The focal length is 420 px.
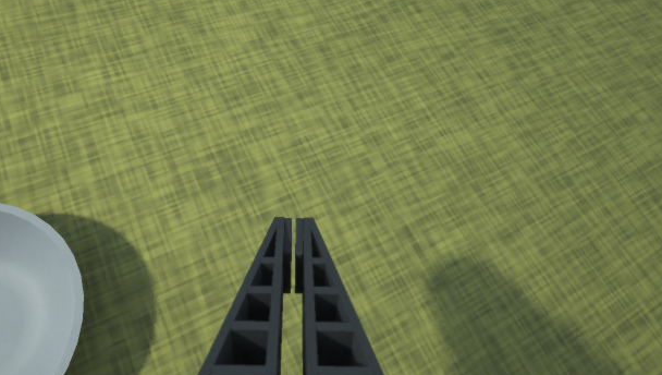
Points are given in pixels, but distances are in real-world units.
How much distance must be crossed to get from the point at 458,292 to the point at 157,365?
0.14 m

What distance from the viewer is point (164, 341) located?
17.2 centimetres

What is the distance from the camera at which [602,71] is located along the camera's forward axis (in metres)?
0.29

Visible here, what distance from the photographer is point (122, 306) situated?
17.3 cm

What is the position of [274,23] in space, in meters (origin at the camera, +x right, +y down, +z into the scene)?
(-0.035, -0.100, 0.250)

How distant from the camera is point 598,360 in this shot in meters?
0.21

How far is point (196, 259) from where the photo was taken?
0.19 m

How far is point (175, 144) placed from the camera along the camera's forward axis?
0.21m

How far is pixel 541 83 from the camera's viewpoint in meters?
0.28

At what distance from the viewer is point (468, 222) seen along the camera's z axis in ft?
0.74

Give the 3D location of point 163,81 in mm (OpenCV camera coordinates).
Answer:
(-91, -57, 218)

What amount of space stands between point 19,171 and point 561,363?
0.27 metres

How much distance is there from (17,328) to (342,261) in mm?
136

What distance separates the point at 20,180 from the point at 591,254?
286 millimetres

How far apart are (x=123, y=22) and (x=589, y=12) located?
0.32m

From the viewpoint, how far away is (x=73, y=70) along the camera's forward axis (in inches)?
8.19

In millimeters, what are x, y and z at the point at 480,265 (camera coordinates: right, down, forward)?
(74, 38, 219)
